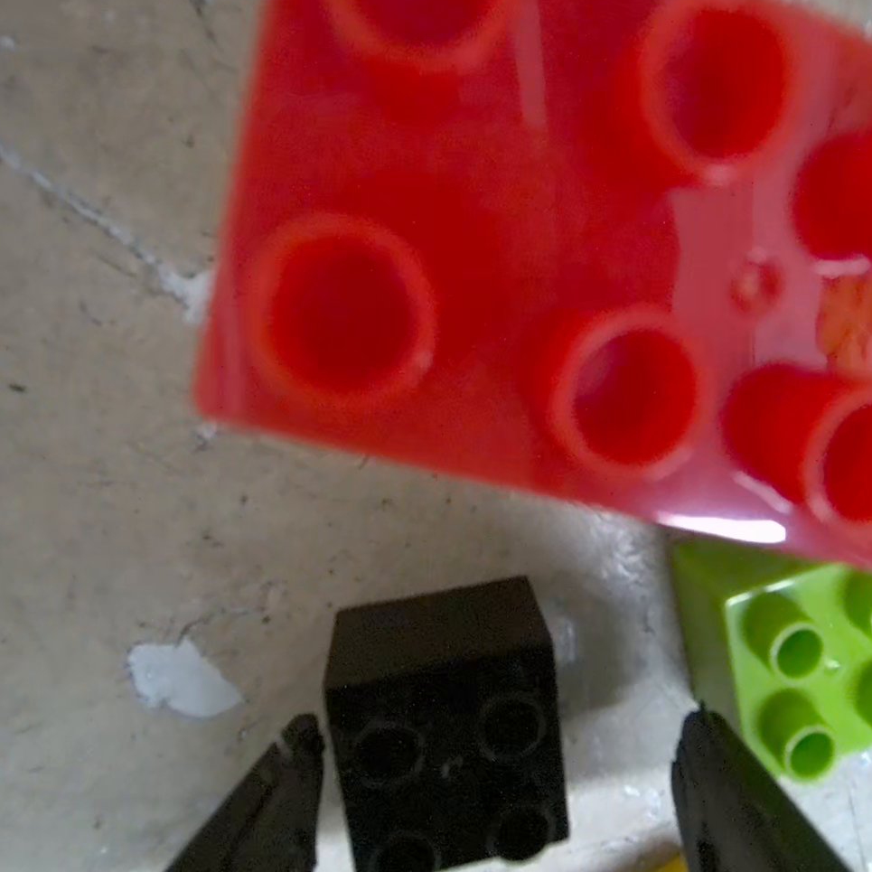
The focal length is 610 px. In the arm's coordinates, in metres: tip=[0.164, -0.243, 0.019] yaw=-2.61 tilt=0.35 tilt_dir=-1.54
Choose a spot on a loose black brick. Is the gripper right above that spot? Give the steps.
Loose black brick: at (445, 737)
Going straight down, the gripper lands at: (514, 749)
Gap right in the picture ~ -0.011 m
Gap up in the picture ~ 0.011 m
Picture right, in the arm's axes = (cos(yaw), sin(yaw)) = (cos(-2.61), sin(-2.61)) = (-0.862, -0.507)
Picture up, in the arm's axes = (-sin(yaw), cos(yaw)) = (0.507, -0.862)
Move = gap right * picture right + gap up * picture up = -0.011 * (-0.862, -0.507) + 0.011 * (0.507, -0.862) = (0.015, -0.004) m
Goal = tip + move = (0.164, -0.243) + (0.015, -0.004) = (0.179, -0.247) m
Length of the move = sqrt(0.015**2 + (-0.004)**2) = 0.016 m
Lined up (within 0.02 m)? 0.016 < 0.02, so yes
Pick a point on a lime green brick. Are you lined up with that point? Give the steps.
Lime green brick: at (816, 662)
Going straight down, the gripper lands at: (514, 749)
Gap right in the picture ~ 0.043 m
Gap up in the picture ~ 0.016 m
Picture right, in the arm's axes = (cos(yaw), sin(yaw)) = (cos(-2.61), sin(-2.61)) = (-0.862, -0.507)
Picture up, in the arm's axes = (-sin(yaw), cos(yaw)) = (0.507, -0.862)
Move = gap right * picture right + gap up * picture up = 0.043 * (-0.862, -0.507) + 0.016 * (0.507, -0.862) = (-0.029, -0.036) m
Goal = tip + move = (0.164, -0.243) + (-0.029, -0.036) = (0.135, -0.279) m
Length of the move = sqrt((-0.029)**2 + (-0.036)**2) = 0.046 m
Lined up (within 0.02 m)? 0.046 >= 0.02, so no
